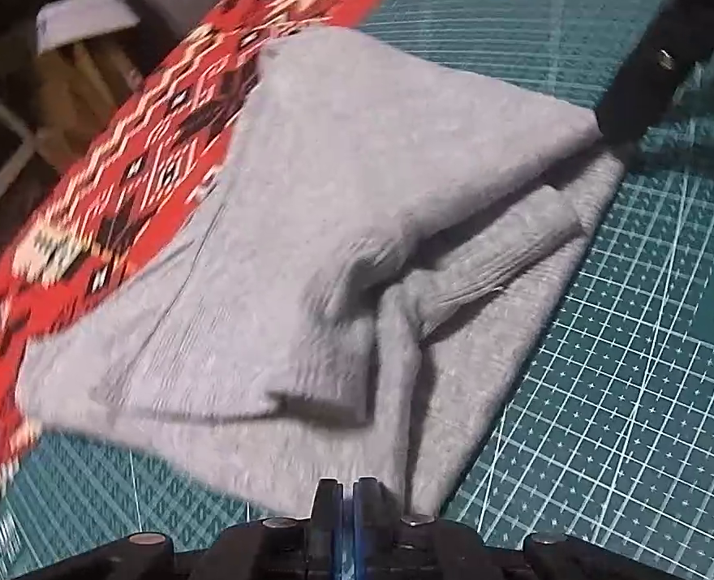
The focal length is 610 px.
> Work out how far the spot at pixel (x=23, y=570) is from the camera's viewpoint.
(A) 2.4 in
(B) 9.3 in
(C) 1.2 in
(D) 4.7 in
B
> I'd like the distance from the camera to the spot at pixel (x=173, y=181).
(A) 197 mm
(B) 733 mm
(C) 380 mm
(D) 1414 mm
C
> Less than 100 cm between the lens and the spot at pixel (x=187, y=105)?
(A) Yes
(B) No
A
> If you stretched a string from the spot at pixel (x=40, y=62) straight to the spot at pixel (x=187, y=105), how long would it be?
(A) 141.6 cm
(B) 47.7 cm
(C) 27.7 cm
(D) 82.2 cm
A
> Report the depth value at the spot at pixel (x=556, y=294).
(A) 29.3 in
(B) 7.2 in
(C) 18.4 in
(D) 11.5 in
B
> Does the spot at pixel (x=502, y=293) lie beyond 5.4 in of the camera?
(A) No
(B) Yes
B
